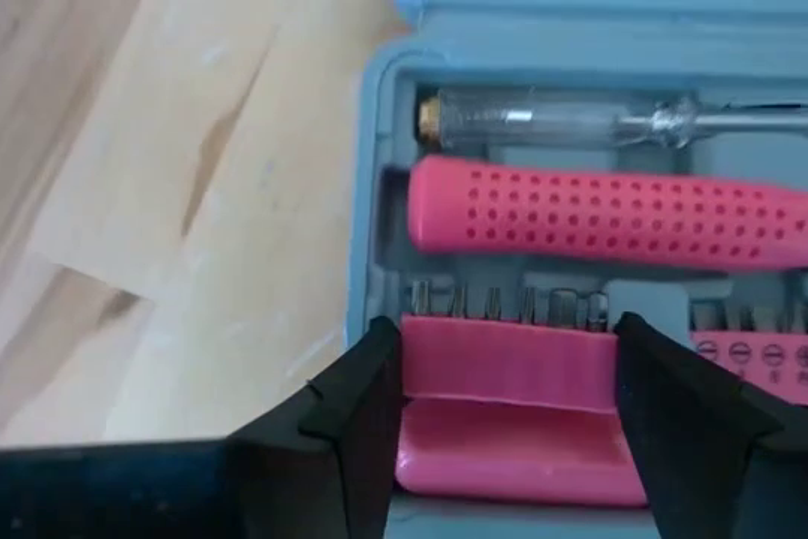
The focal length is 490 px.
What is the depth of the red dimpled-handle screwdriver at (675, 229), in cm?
12.7
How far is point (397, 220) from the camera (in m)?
0.13
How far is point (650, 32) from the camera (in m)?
0.13
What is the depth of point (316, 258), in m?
0.15
